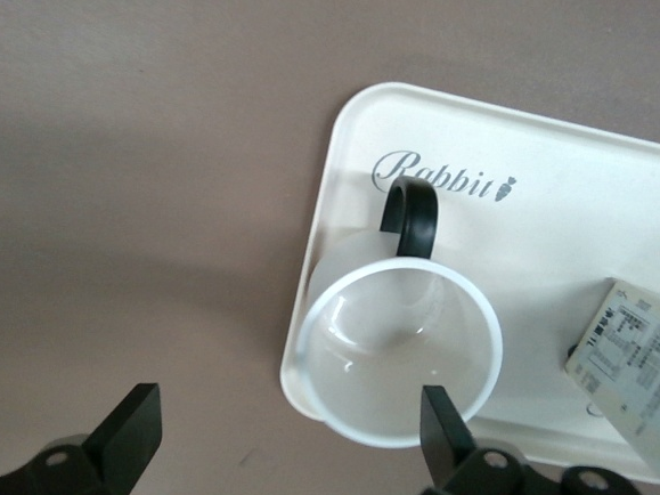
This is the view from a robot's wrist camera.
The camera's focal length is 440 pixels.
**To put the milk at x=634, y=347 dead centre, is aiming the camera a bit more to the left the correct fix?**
no

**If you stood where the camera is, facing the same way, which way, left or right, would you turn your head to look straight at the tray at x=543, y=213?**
right

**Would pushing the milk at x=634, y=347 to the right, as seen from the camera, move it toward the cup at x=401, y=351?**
no

